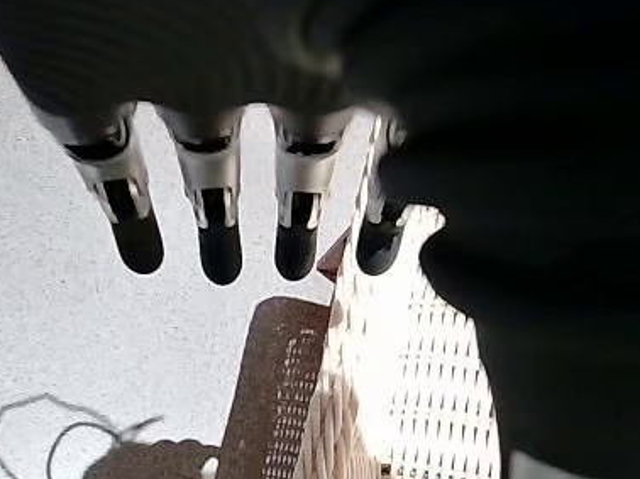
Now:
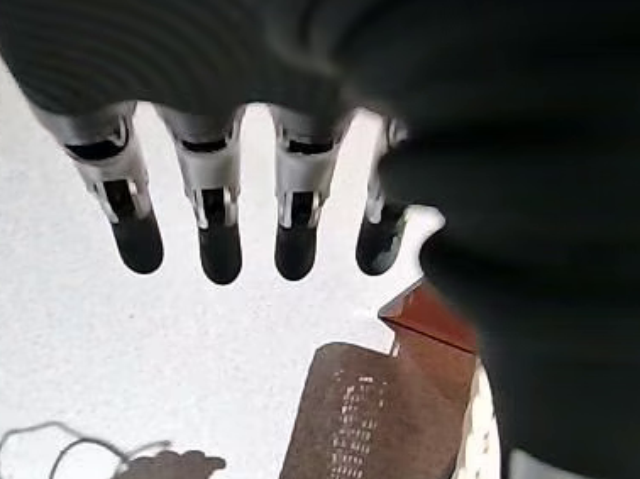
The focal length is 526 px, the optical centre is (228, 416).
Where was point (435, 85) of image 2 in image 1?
on the gripper
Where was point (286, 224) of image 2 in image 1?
on the gripper
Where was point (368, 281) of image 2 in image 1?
hidden
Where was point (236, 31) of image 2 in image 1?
on the gripper
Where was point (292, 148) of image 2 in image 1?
on the gripper
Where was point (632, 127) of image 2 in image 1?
on the gripper
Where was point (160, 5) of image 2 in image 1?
on the gripper
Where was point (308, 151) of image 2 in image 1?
on the gripper
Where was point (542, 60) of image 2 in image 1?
on the gripper
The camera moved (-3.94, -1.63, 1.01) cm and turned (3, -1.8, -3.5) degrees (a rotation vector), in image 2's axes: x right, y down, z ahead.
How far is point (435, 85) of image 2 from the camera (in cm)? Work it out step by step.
In image 1: it moves with the camera, so can't triangulate
Depth ≈ 5.2 cm
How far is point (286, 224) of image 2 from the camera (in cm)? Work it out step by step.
In image 1: it moves with the camera, so can't triangulate
Depth ≈ 17.5 cm
